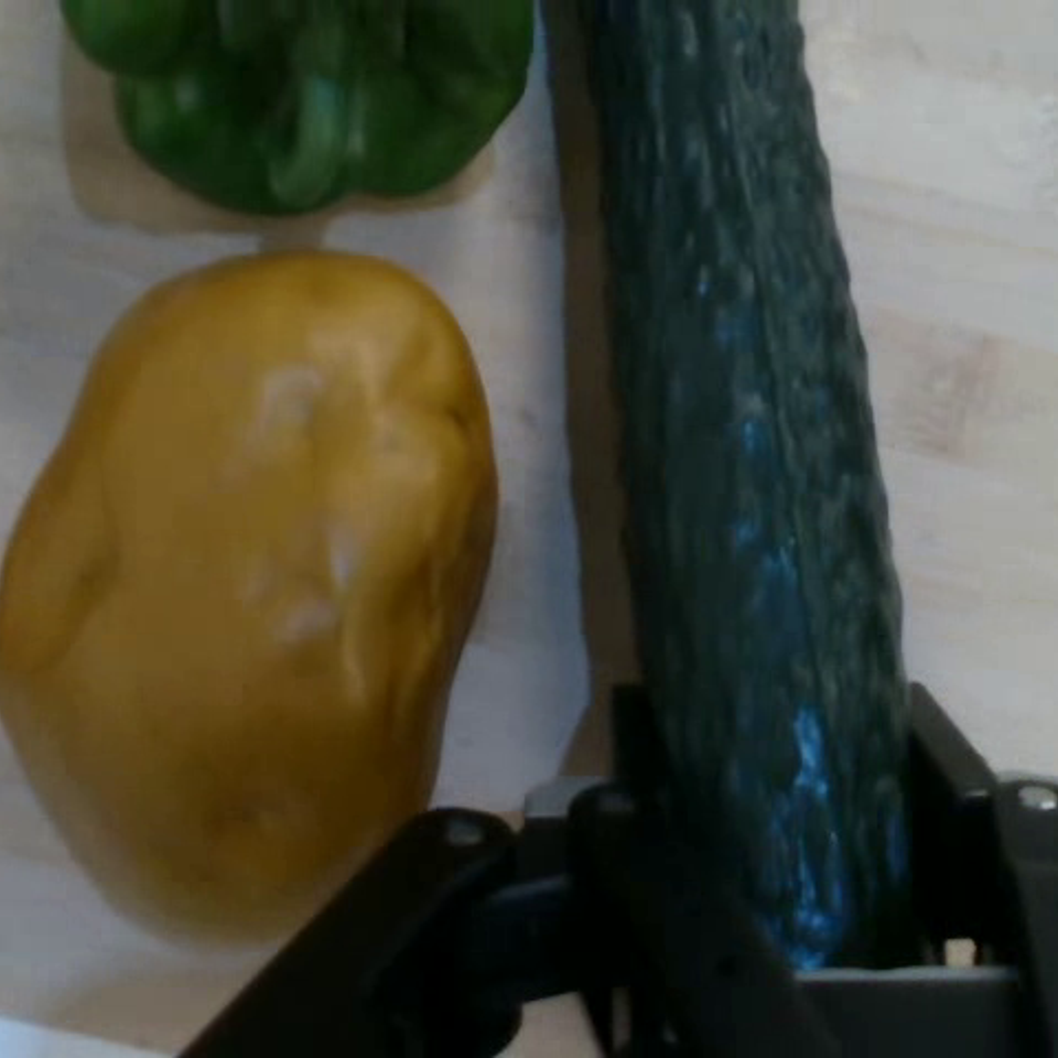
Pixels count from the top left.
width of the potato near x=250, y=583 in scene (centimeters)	5.9
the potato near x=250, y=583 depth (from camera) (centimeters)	15.6
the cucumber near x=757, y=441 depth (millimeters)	154
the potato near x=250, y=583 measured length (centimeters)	10.1
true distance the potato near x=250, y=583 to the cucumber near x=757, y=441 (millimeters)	61
